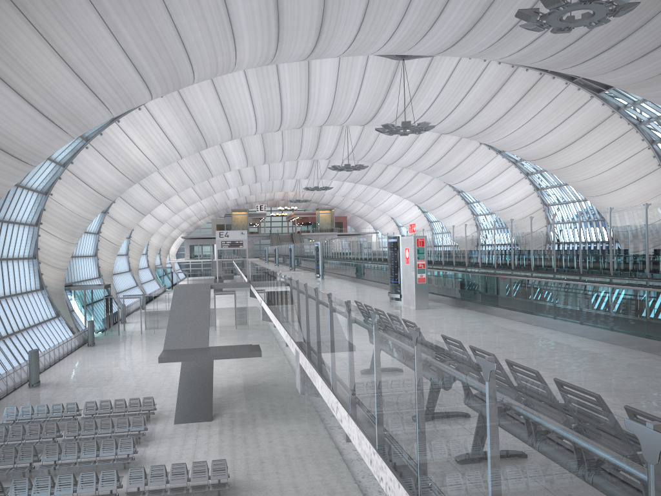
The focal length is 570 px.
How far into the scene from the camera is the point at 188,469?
1728cm

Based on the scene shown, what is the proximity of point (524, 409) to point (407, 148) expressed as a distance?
6146 cm

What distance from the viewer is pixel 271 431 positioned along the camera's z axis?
20707mm

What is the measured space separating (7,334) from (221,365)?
11.9 metres

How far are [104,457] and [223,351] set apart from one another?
16.7ft

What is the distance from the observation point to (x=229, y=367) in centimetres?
3216

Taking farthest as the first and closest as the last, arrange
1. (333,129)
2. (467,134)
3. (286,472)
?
1. (333,129)
2. (467,134)
3. (286,472)

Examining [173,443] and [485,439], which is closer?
[485,439]

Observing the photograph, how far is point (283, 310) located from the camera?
1156cm

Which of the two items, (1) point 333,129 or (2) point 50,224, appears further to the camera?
(1) point 333,129

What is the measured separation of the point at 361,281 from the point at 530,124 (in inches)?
1087

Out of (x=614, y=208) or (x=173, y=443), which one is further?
(x=173, y=443)

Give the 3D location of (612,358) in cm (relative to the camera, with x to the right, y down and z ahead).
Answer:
(375, 146, 762)

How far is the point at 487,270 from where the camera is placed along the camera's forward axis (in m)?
15.7

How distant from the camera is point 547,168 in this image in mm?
51398

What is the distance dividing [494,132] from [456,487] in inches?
1879

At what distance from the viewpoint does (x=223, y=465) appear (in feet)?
51.6

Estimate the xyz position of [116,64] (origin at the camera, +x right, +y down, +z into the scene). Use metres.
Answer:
(-8.54, -7.33, 22.83)

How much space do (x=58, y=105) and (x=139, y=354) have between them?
62.0ft

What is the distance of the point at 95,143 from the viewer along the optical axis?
3749 cm

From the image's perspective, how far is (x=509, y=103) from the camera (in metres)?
43.4

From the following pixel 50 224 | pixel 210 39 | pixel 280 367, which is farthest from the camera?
pixel 50 224

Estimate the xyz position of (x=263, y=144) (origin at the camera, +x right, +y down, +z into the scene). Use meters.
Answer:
(-6.92, -10.63, 58.71)
